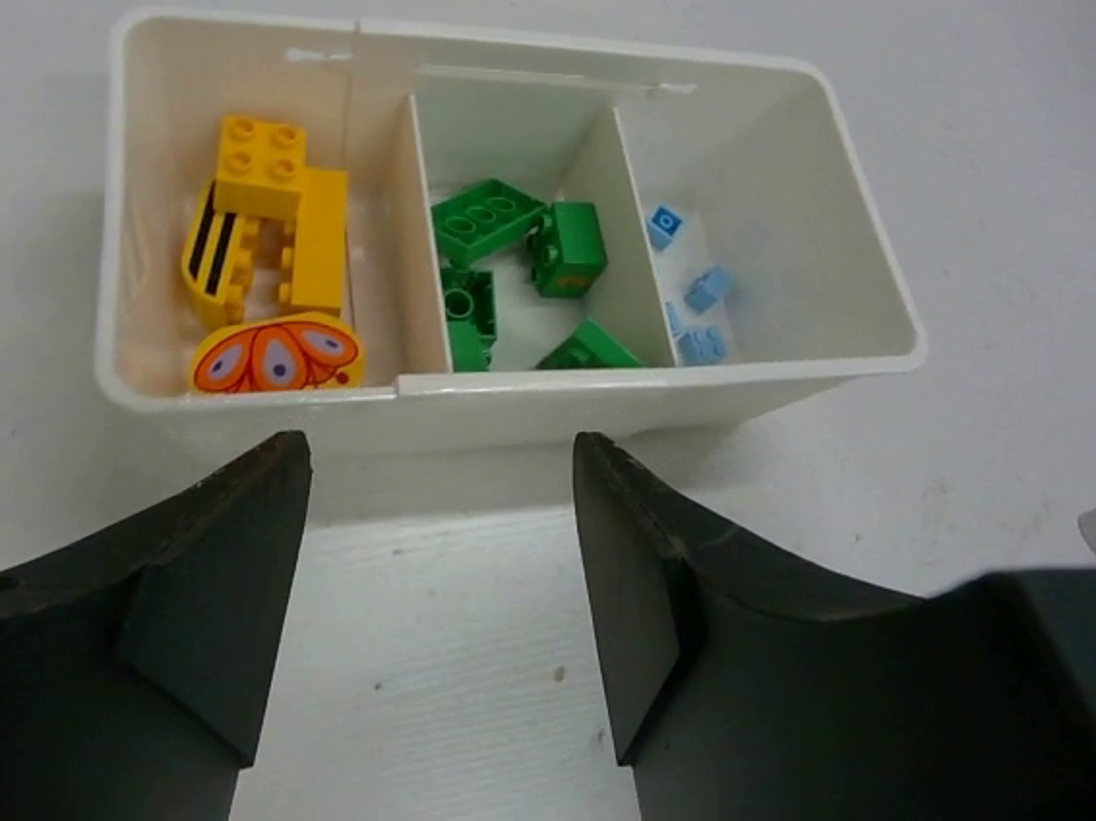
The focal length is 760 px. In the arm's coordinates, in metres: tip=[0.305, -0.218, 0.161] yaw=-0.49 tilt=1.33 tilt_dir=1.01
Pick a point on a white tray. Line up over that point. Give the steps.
White tray: pixel (525, 399)
Going straight down, the gripper lands at: (364, 579)
Offset right in the picture ≈ 0.039 m
Offset up in the picture ≈ 0.044 m
Picture right, in the arm's axes = (cos(yaw), sin(yaw)) = (cos(-0.49), sin(-0.49)) = (0.882, -0.471)
Picture up, in the arm's axes = (-sin(yaw), cos(yaw)) = (0.471, 0.882)
Move = offset right * picture right + offset up * picture up = 0.039 * (0.882, -0.471) + 0.044 * (0.471, 0.882) = (0.055, 0.020) m
Target = tip + move = (0.305, -0.218) + (0.055, 0.020) = (0.360, -0.198) m
Distance to move = sqrt(0.055^2 + 0.020^2) = 0.059 m
Lined up before the move (within 0.02 m)? 0.059 >= 0.02, so no
